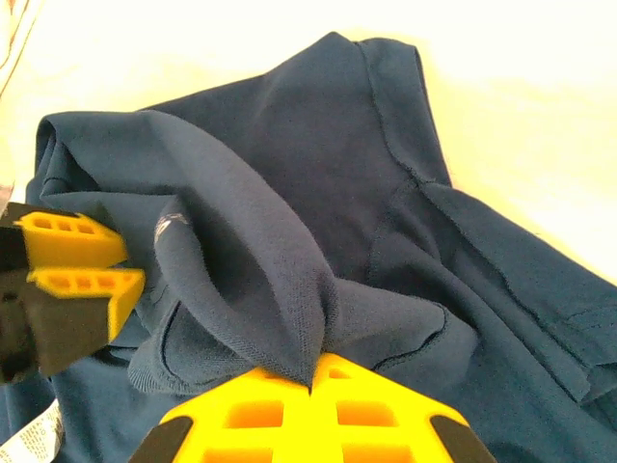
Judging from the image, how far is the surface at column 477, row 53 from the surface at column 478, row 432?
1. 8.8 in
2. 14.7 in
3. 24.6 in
1
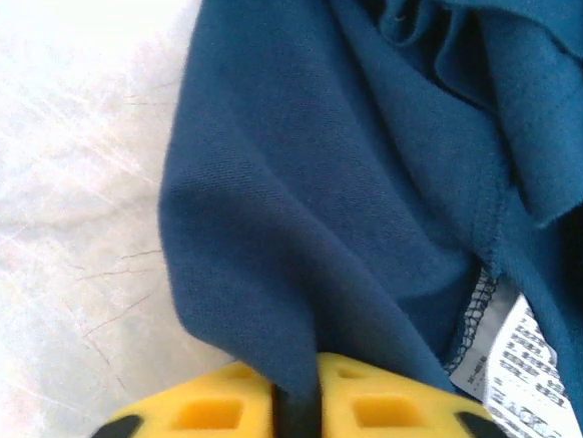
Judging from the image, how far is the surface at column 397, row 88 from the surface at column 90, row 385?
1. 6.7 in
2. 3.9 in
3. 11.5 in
2
